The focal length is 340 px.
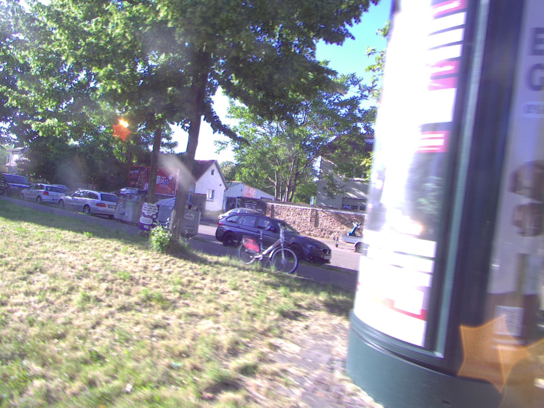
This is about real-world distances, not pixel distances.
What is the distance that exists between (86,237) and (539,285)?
363 inches

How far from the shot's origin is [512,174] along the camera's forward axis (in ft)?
8.38

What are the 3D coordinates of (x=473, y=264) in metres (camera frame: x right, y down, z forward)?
(1.44, 0.42, 2.50)

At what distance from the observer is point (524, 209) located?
2.56 metres

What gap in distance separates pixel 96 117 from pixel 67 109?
1286 millimetres

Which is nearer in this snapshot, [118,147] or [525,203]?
[525,203]

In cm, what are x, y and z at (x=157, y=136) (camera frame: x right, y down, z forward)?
(-357, -201, 1031)

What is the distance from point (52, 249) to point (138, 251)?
177 centimetres

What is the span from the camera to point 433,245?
8.79ft

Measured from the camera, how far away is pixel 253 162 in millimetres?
29772

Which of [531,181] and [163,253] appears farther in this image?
[163,253]

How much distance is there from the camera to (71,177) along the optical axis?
142ft

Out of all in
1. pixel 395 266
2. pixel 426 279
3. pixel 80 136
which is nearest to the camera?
pixel 426 279

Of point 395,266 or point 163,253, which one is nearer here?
point 395,266

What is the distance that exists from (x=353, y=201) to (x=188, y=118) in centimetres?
2479

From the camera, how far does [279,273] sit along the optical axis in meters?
7.41

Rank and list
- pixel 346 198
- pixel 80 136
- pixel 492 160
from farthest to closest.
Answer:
pixel 346 198, pixel 80 136, pixel 492 160

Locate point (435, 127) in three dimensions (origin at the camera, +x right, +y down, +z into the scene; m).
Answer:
(1.26, -0.57, 2.69)

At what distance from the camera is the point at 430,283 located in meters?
2.66

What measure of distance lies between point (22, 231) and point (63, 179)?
40763 mm

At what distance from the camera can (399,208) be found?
9.43 ft

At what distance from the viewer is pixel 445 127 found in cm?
268

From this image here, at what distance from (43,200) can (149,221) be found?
1529cm
